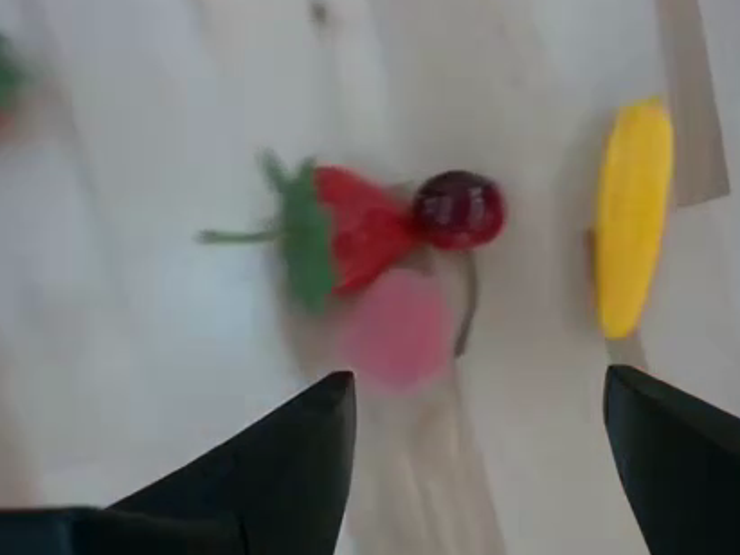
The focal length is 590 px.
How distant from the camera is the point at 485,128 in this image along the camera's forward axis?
0.525 ft

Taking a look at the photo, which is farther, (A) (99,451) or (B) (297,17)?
(A) (99,451)

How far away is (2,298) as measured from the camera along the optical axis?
17.8 cm

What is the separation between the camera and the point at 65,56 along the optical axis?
0.549 ft

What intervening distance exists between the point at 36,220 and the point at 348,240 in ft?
0.314

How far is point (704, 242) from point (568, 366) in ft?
0.173

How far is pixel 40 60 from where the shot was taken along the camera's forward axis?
168mm

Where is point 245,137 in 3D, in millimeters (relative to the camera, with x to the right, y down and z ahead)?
(-34, -39, 166)

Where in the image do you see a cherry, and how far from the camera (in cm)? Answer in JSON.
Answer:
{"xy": [456, 206], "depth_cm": 14.5}

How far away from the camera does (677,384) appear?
0.540 ft

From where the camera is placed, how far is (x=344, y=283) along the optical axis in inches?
5.62

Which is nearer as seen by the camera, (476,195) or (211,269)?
(476,195)

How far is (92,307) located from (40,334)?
1.8 centimetres

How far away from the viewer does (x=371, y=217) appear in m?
0.147

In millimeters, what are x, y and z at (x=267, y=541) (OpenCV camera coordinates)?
(-11, 29, 64)

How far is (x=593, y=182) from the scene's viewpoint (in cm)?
15.9

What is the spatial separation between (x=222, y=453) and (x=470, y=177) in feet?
0.317

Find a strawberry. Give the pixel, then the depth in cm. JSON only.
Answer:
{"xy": [337, 233], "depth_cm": 13.7}
